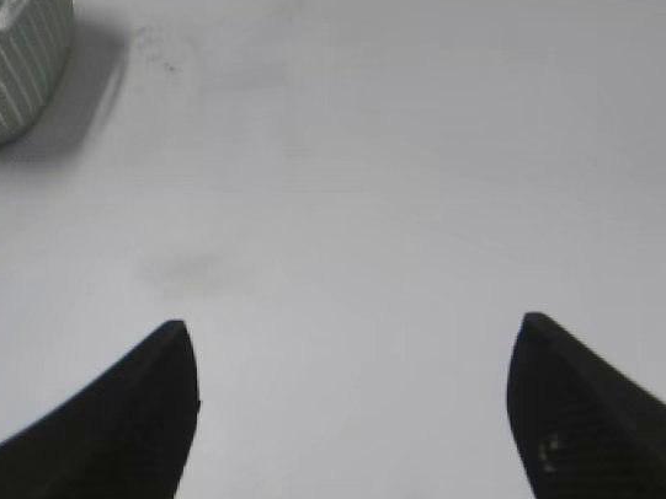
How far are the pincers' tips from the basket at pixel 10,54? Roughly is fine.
0.36 metres
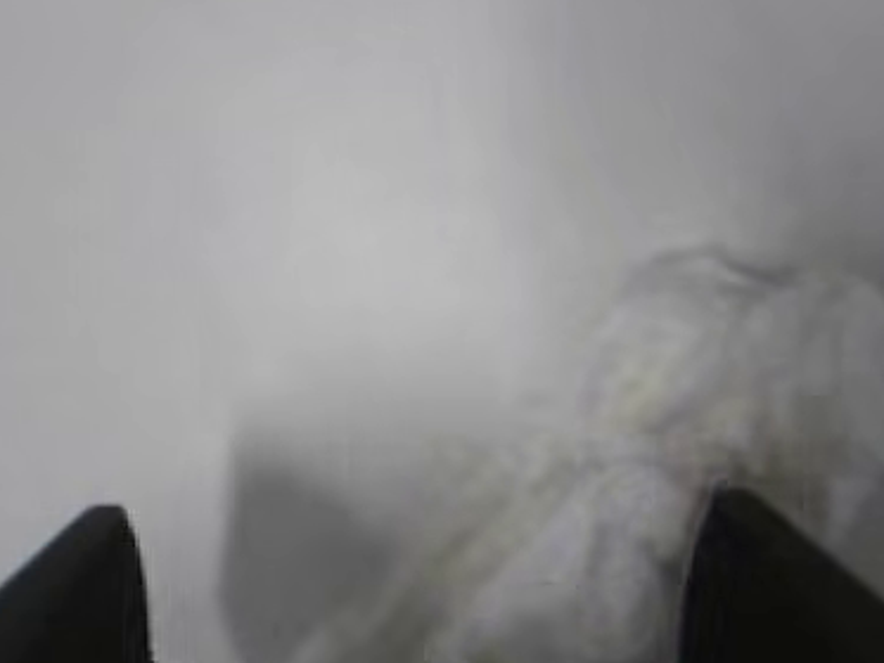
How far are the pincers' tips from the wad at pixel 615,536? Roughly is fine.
0.02 metres
